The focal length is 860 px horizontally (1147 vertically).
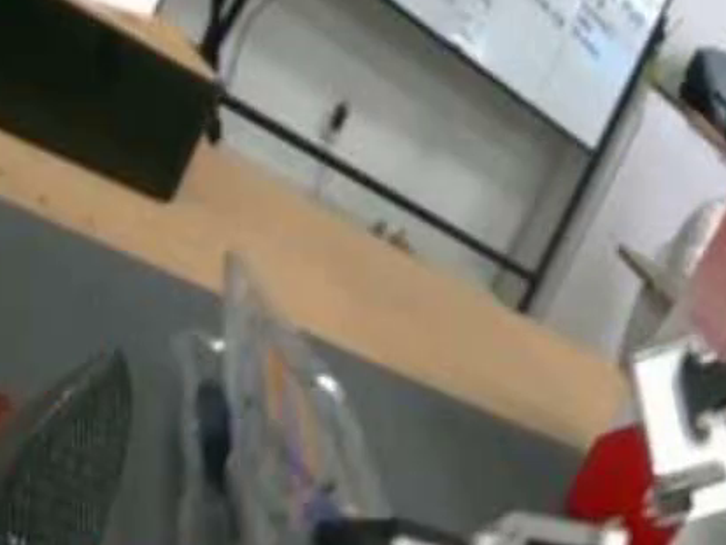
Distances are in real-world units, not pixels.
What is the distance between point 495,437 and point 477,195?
2.85 meters

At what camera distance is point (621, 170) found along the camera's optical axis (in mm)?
3225

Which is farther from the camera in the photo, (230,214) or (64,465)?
(230,214)

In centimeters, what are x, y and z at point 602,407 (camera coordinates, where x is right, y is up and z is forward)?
(23.6, -10.0, 82.7)

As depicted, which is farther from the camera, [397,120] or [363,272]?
[397,120]

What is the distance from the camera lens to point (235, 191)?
2.307 ft

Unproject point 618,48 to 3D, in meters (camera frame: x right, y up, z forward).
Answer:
(0.929, 0.610, 3.047)

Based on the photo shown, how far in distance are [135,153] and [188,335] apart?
167mm

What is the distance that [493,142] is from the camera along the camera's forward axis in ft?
10.94

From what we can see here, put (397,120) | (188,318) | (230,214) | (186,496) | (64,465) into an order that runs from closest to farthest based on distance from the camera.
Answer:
(64,465), (186,496), (188,318), (230,214), (397,120)

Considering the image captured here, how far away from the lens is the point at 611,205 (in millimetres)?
3263

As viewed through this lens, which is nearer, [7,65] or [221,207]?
[7,65]

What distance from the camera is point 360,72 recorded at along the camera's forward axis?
3027 millimetres

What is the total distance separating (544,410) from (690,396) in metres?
0.44

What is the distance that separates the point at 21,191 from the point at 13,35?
9.4 centimetres

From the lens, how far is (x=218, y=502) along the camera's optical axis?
1.219ft

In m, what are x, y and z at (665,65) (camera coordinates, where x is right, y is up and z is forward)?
(1.154, 0.590, 3.187)

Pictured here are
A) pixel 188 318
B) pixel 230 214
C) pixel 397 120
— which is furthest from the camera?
pixel 397 120

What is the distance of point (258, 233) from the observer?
25.69 inches

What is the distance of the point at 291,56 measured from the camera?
292.1 centimetres

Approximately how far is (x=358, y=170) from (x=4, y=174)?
2708 mm

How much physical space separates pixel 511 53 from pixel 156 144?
2442 millimetres

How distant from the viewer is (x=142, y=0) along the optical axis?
23.41 inches
